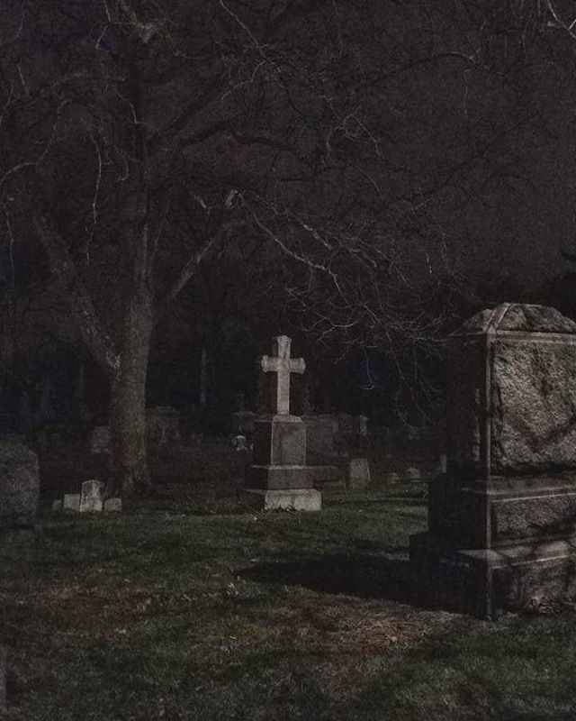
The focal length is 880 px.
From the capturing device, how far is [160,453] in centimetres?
2441

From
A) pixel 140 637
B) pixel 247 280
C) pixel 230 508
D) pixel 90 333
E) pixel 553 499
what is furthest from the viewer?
pixel 247 280

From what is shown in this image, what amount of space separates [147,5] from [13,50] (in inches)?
92.5

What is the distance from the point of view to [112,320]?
83.0ft

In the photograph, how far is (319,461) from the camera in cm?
2345

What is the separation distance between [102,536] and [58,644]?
13.4ft

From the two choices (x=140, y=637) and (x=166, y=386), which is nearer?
(x=140, y=637)

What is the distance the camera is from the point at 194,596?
21.8ft

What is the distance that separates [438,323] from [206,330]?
771 inches

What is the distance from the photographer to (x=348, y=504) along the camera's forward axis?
1364 cm

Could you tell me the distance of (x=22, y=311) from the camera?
28.6m

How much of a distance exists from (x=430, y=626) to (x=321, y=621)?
73 centimetres

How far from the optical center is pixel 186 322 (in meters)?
36.2

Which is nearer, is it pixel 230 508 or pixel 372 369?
pixel 230 508

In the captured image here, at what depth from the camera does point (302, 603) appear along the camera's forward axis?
641cm

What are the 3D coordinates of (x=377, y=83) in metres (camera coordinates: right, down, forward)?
(1.57, -4.84, 15.31)

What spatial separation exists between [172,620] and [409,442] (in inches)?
1023

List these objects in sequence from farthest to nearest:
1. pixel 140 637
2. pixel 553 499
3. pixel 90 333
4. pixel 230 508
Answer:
pixel 90 333 → pixel 230 508 → pixel 553 499 → pixel 140 637

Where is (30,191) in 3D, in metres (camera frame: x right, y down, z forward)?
(-4.58, -3.00, 15.55)

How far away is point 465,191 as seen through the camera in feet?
54.0

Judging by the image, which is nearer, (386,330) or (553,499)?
(553,499)

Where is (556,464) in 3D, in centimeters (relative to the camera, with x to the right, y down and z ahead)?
(205, 79, 669)

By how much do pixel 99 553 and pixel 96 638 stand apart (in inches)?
114
